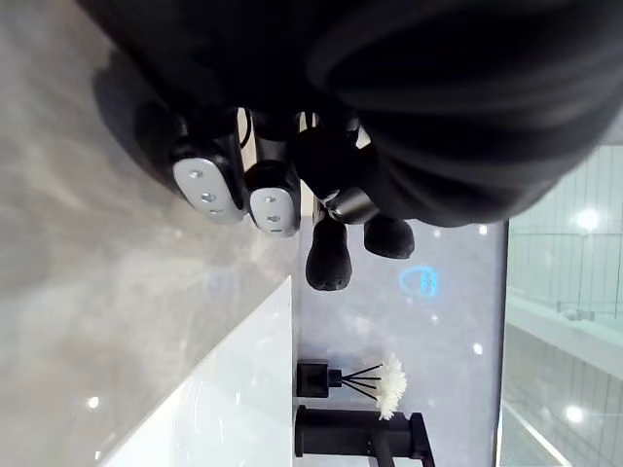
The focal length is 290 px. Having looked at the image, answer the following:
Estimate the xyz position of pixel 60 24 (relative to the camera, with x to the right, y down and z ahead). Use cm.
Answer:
(-4.8, -4.0, 5.2)

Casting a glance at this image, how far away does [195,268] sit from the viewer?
111mm

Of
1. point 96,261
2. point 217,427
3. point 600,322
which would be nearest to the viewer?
point 96,261

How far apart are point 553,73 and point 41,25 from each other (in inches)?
3.18

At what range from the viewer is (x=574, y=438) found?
0.38 meters

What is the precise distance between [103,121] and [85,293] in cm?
3.9

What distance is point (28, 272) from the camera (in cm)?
4.8

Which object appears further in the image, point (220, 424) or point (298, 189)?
point (220, 424)

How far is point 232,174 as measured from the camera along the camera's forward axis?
95mm

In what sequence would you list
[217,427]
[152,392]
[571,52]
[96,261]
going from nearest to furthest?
1. [571,52]
2. [96,261]
3. [152,392]
4. [217,427]

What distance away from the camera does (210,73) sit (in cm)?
6.7

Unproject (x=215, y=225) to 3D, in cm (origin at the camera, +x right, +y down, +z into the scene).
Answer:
(-4.6, -0.8, 12.6)

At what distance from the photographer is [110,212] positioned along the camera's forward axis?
67mm

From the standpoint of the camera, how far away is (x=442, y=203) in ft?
0.20

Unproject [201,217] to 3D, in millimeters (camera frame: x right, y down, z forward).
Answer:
(-47, -10, 114)

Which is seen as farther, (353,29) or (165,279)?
(165,279)

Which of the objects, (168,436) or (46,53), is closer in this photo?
(46,53)

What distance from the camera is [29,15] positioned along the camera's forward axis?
0.04 m

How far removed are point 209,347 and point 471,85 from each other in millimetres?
133

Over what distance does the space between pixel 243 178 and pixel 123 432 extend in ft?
0.26

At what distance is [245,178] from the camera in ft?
0.31

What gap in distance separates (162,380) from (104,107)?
8.0 cm
